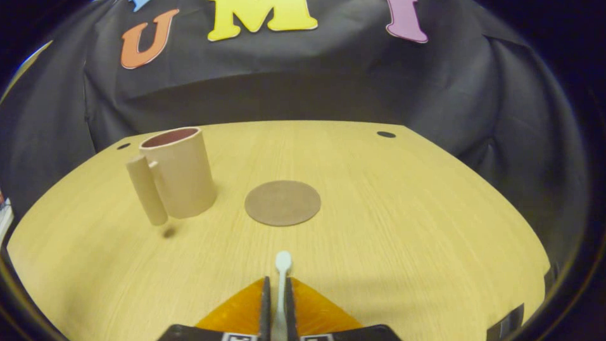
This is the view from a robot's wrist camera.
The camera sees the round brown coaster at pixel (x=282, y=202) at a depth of 0.238 m.
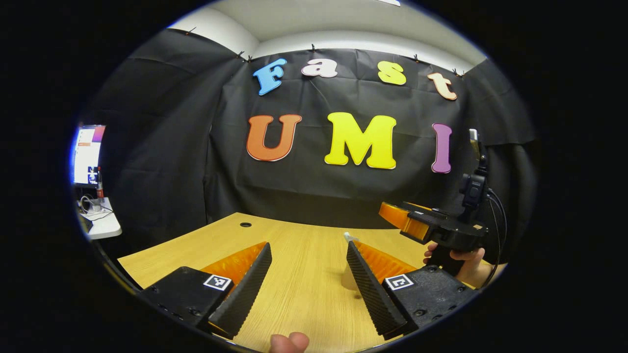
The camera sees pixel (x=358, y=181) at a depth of 0.707 m.
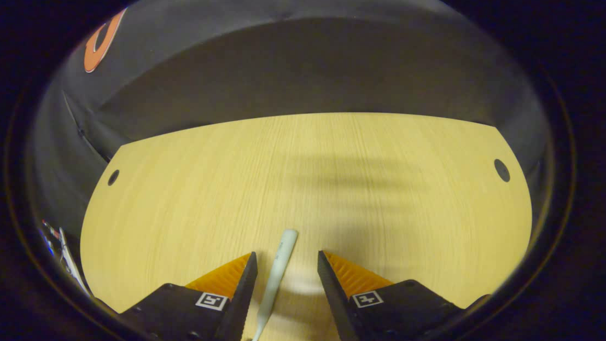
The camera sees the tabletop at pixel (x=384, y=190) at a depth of 0.187 m.
